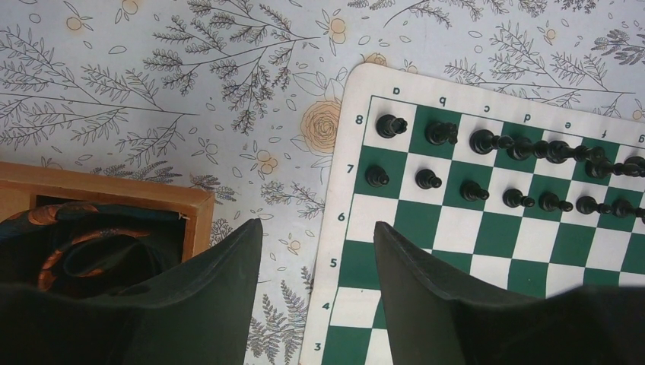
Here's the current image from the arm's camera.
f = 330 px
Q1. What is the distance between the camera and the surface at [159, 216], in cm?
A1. Around 18.3 cm.

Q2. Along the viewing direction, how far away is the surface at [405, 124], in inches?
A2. Around 8.7 in.

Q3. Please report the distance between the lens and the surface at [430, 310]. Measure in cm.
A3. Around 7.2 cm.

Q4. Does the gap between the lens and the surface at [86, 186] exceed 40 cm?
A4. No.

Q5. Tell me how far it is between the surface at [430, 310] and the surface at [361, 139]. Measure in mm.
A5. Around 184 mm.

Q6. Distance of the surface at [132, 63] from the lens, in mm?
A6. Around 219 mm.

